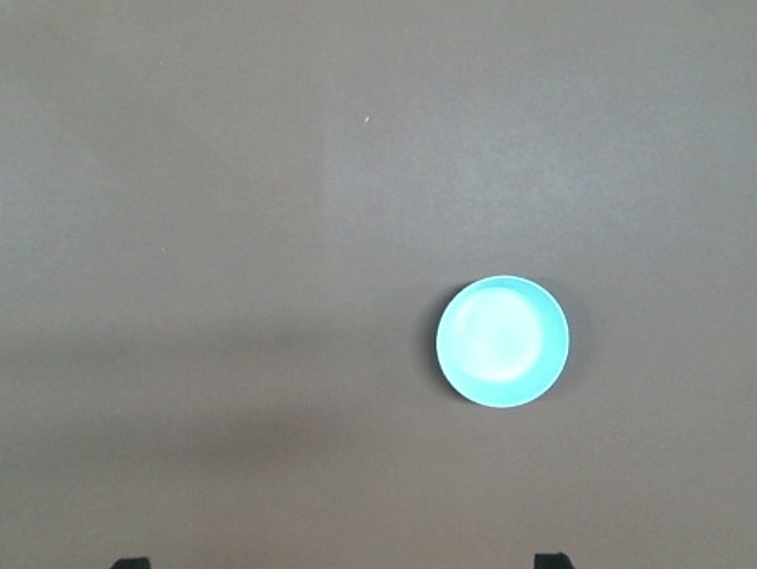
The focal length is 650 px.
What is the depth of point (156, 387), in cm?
64.2
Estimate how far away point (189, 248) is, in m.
0.623
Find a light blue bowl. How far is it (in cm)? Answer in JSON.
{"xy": [503, 328], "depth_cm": 62.2}
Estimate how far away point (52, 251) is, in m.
0.625
